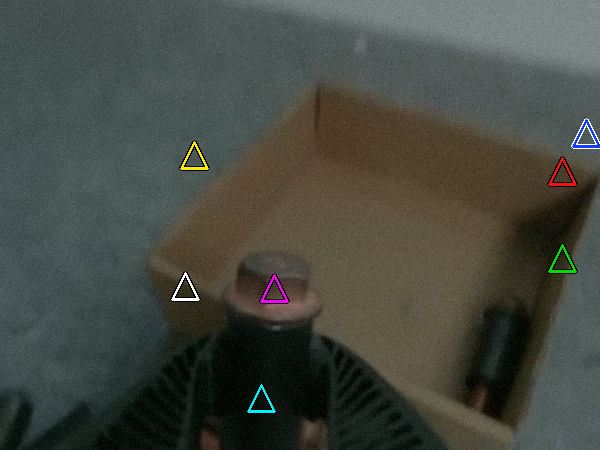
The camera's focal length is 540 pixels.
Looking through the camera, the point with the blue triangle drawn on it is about thirty-five centimetres away.
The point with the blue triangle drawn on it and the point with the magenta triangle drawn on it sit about thirty-two centimetres from each other.
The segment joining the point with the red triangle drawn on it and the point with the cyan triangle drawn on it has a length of twenty-one centimetres.
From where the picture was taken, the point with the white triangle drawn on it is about twenty-one centimetres away.
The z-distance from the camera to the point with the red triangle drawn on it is twenty-six centimetres.
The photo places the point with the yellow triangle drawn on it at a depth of thirty-four centimetres.
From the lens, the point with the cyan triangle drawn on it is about eleven centimetres away.
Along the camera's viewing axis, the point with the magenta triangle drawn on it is eleven centimetres out.
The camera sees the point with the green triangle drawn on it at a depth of twenty-five centimetres.
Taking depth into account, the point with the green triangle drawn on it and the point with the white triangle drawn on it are seventeen centimetres apart.
